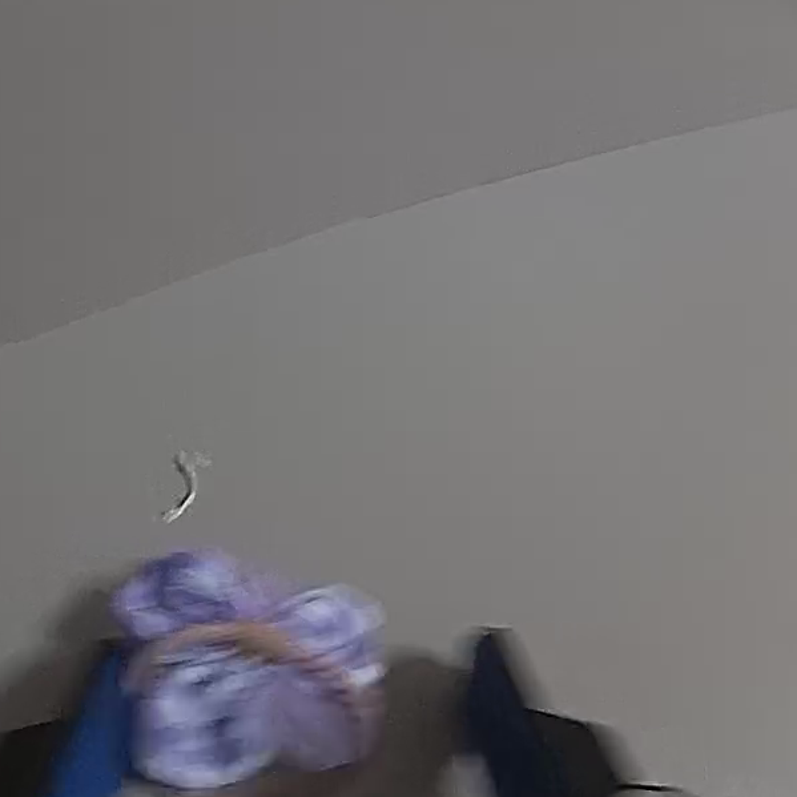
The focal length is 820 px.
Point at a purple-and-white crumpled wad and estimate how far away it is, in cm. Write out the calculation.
Location: (248, 691)
Opposite edges: (241, 565), (268, 778)
Size in pixels = sqrt((268 - 241)^2 + (778 - 565)^2) = 215 px
Real size: about 3.2 cm
Depth = focal length * real size / size in pixels = 820 * 3.2 / 215 = 12.2 cm
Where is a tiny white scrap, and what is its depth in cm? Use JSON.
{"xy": [190, 478], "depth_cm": 15.5}
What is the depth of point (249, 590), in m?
0.118
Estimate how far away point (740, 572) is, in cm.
14.0
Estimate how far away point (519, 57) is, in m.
0.192
